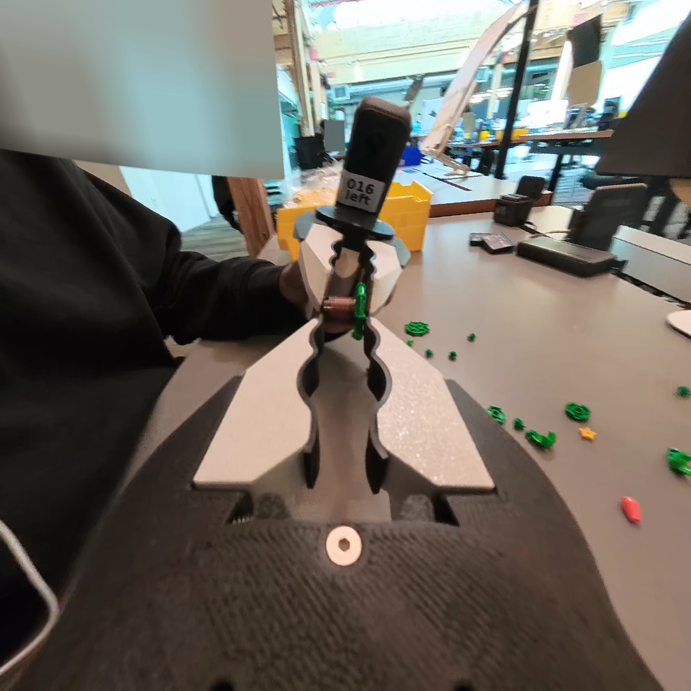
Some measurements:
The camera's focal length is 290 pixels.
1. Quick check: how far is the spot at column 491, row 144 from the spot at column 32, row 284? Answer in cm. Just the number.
455.2
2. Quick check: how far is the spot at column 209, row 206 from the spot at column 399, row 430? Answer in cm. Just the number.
563.7
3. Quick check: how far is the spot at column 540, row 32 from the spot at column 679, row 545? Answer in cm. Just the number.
708.6
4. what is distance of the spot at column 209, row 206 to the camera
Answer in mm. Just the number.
4721
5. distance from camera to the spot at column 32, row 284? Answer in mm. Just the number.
215
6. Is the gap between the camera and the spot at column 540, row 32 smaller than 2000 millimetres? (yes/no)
No
